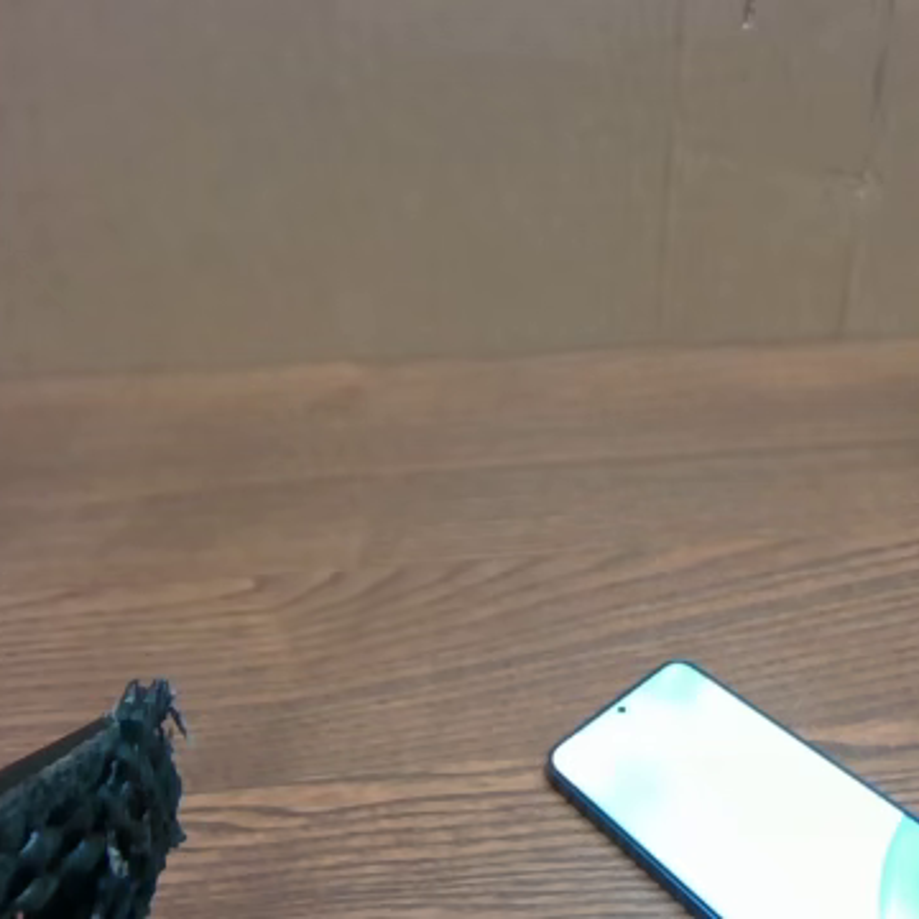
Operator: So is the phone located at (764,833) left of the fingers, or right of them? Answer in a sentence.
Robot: Measured against the claw, the phone located at (764,833) lies right.
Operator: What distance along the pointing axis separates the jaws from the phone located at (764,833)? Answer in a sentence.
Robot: Ignoring sideways offset, the phone located at (764,833) is ahead of the fingertips along the tool axis by 11.6 centimeters.
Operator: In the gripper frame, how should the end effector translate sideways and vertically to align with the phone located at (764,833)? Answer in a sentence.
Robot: To center the phone located at (764,833) on the tool axis, the gripper moves 6.1 centimeters to the right and 15.3 centimeters down.
